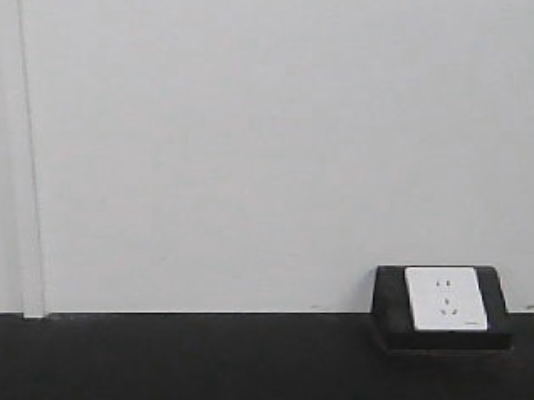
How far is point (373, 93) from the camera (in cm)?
94.7
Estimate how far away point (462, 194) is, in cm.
100.3
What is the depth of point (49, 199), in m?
1.00
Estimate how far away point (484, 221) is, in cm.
102.0
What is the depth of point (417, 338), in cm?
98.5
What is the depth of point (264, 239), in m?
1.03
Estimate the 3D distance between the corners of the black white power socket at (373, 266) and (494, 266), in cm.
15.8
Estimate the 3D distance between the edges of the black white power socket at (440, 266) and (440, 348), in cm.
10.4
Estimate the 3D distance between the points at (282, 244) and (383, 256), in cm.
12.7
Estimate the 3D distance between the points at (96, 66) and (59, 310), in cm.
31.8
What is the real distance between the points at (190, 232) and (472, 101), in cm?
36.6
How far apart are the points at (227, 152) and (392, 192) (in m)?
0.21
